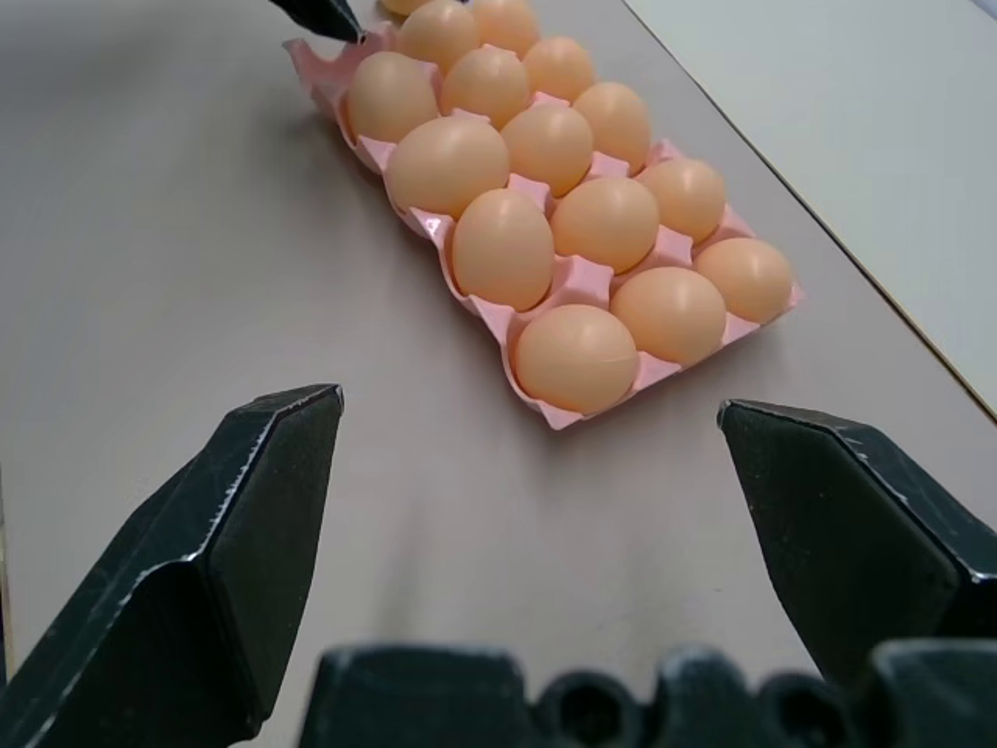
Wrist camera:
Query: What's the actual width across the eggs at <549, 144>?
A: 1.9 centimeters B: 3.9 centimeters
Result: B
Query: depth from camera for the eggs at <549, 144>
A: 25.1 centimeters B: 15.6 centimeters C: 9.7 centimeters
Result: A
